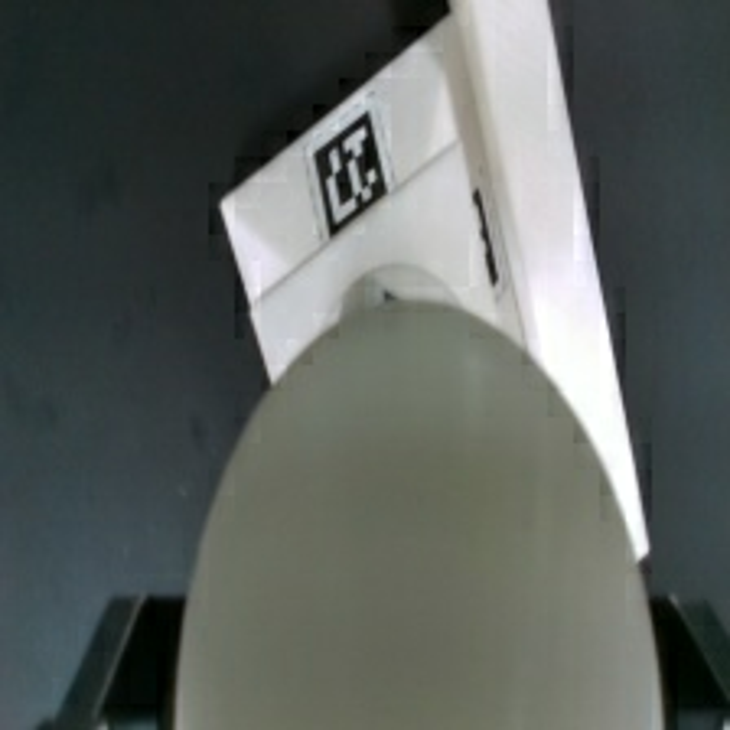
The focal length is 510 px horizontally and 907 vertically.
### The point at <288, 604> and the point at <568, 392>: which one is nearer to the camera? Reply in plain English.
The point at <288, 604> is closer to the camera.

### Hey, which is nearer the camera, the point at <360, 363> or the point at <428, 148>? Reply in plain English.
Closer: the point at <360, 363>

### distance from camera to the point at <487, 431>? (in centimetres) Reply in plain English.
7cm or so.

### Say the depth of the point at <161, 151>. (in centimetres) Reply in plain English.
It's roughly 18cm from the lens.

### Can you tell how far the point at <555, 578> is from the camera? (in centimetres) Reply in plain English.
About 7cm from the camera.

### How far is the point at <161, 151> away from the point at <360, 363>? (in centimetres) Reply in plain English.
I'd say 13cm.

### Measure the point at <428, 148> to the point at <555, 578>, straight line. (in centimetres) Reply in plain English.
~11cm

